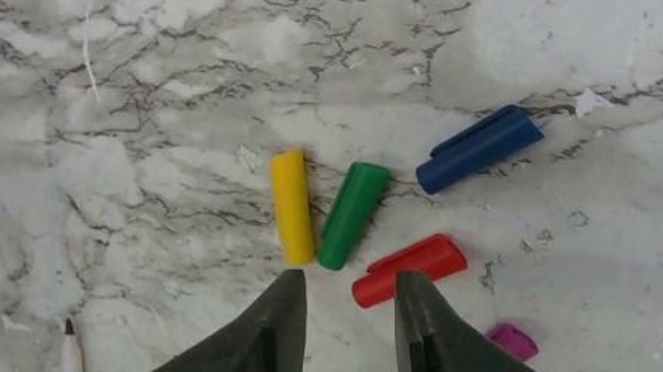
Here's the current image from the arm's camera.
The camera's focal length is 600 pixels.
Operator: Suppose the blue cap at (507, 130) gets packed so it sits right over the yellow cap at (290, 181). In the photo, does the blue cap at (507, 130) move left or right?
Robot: Left.
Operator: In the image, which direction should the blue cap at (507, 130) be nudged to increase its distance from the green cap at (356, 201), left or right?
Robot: Right.
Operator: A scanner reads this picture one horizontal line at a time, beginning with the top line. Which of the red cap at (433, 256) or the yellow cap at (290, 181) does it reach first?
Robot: The yellow cap.
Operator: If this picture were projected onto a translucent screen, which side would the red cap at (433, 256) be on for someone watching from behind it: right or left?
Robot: Left.
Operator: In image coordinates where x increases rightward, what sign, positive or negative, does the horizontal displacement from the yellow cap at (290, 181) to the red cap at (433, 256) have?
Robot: Positive.
